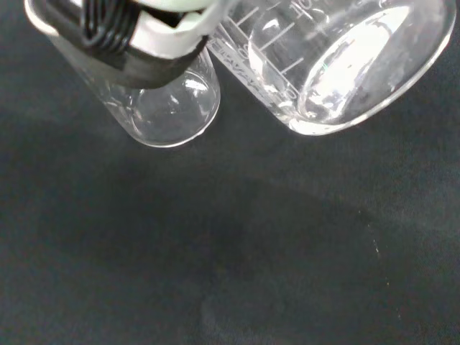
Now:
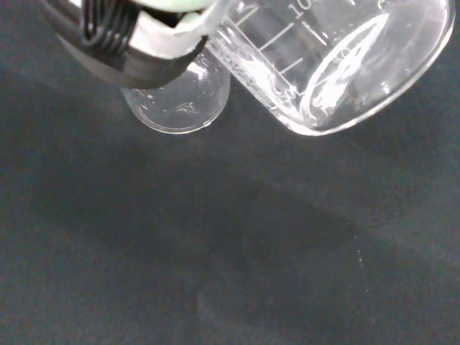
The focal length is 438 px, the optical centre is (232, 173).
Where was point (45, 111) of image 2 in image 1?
[49, 145]
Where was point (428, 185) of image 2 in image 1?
[448, 158]
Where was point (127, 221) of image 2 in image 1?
[127, 238]
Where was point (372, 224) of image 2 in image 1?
[387, 209]
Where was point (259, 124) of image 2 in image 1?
[254, 123]
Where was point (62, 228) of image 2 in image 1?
[66, 253]
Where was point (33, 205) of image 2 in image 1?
[39, 235]
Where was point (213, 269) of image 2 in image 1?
[215, 278]
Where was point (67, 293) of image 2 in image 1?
[73, 318]
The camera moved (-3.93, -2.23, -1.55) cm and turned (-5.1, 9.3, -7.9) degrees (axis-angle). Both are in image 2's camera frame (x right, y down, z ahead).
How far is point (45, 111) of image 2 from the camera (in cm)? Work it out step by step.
Same point in image 1: (49, 145)
Lens distortion: small
Without the rotation = (49, 145) rotated by (5.1, -9.3, 7.9) degrees = (-35, 69)
Parallax in x = -35 - 45 = -80 px
Pixels from centre = -35 - 232 = -267 px
Depth = (focal length × move right - pixels from centre × move ahead) / parallax = (438 × (-3.93) - (-267) × (-1.55)) / (-80) = (-1721.34 - 413.85) / (-80) = -2135.19 / (-80) = 26.7 cm
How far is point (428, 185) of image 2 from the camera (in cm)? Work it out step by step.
Same point in image 1: (448, 158)
Lens distortion: small
Without the rotation = (448, 158) rotated by (5.1, -9.3, 7.9) degrees = (369, 144)
Parallax in x = 369 - 428 = -59 px
Pixels from centre = 369 - 232 = 137 px
Depth = (focal length × move right - pixels from centre × move ahead) / parallax = (438 × (-3.93) - 137 × (-1.55)) / (-59) = (-1721.34 - (-212.35)) / (-59) = -1508.99 / (-59) = 25.6 cm
